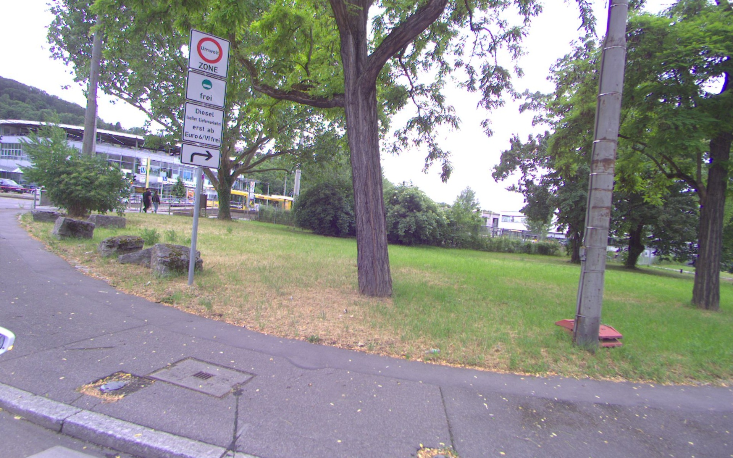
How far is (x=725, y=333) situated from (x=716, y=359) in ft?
7.04

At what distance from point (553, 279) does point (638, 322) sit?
19.8 ft

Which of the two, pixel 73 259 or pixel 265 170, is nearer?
pixel 73 259

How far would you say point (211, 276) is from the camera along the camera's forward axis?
707 centimetres

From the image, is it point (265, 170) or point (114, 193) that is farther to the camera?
point (265, 170)

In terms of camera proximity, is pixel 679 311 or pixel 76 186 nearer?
pixel 679 311

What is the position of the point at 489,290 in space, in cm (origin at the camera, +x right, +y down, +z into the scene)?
(283, 115, 880)

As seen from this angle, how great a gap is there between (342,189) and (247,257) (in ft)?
62.9

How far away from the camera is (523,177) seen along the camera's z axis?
26953 mm

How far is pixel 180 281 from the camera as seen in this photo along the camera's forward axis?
21.2 feet

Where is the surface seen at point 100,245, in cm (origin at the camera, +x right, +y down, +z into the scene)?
(-576, 14, 812)

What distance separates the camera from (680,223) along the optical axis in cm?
2239

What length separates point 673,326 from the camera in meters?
6.55

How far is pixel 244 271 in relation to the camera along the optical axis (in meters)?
7.95

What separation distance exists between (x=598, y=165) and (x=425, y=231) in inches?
716

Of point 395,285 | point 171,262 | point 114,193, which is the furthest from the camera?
point 114,193

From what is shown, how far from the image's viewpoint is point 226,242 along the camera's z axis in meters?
12.8

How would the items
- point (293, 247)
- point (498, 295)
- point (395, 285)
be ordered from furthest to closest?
point (293, 247) → point (498, 295) → point (395, 285)

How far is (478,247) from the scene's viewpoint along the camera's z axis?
96.6 ft

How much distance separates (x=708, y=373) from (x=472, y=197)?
68.6 m

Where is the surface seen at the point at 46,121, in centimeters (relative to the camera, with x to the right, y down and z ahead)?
(-5634, -1995, 6606)

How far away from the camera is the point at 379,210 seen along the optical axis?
259 inches

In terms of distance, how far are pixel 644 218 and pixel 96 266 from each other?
33.1 metres
